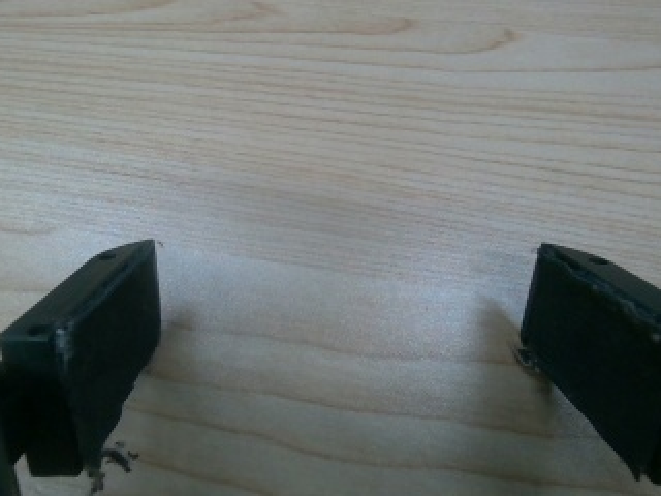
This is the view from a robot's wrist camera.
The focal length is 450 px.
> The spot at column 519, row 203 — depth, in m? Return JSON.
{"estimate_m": 0.121}
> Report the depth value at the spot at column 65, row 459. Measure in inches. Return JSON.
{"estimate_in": 2.4}
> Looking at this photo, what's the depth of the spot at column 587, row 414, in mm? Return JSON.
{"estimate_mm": 76}
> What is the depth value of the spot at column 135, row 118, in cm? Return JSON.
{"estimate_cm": 12.7}
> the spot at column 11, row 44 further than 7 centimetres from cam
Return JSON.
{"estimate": true}
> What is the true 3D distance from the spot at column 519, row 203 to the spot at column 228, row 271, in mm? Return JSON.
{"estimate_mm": 77}
